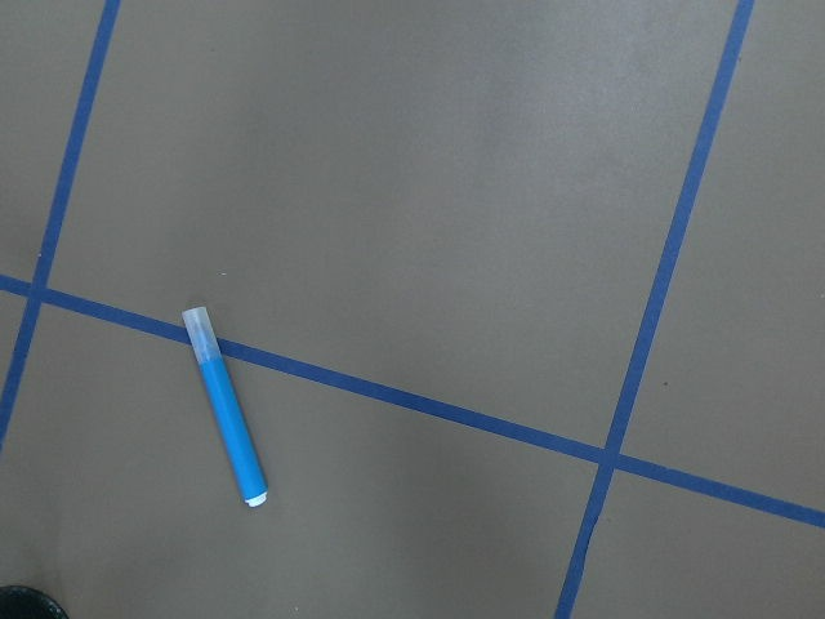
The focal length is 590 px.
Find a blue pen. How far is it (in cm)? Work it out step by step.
Position in the image: (250, 480)
Opposite edges: (193, 309), (259, 505)
Span in pixels = √((259 − 193)² + (505 − 309)²) = 207 px
Real span ≈ 13.3 cm
Depth = focal length × real span / span in pixels = 590 × 13.3 / 207 = 37.9 cm
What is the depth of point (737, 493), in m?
0.39
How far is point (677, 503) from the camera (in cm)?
38.7
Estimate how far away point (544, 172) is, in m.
0.39
